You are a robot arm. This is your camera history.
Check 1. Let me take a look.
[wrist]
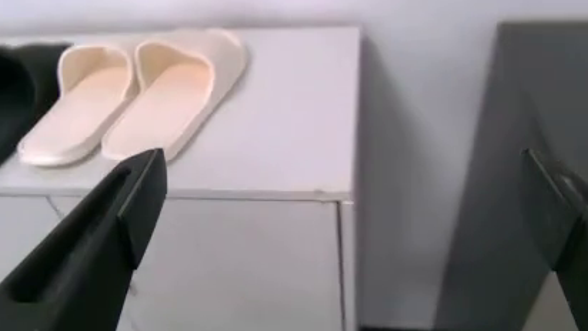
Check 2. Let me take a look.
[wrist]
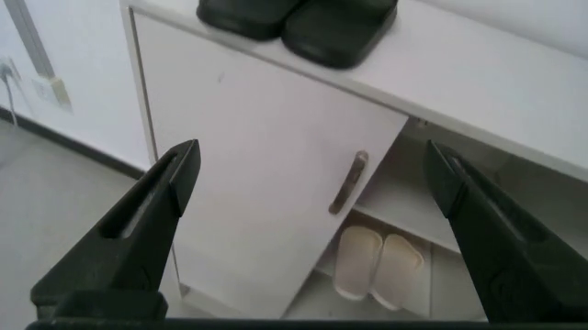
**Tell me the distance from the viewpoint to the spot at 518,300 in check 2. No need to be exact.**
~7 centimetres.

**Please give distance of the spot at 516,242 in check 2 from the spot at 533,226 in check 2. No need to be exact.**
~1 centimetre.

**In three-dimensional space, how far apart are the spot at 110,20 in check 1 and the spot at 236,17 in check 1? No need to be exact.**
~16 centimetres.

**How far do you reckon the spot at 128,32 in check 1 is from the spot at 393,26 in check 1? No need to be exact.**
~34 centimetres.

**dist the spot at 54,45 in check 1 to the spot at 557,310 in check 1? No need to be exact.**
~62 centimetres.

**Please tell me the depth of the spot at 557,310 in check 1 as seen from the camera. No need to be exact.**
~42 centimetres.

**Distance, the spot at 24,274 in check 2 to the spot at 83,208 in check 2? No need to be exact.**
~22 centimetres.

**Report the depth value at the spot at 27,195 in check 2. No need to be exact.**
~94 centimetres.

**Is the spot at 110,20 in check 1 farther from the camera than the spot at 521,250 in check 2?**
Yes.

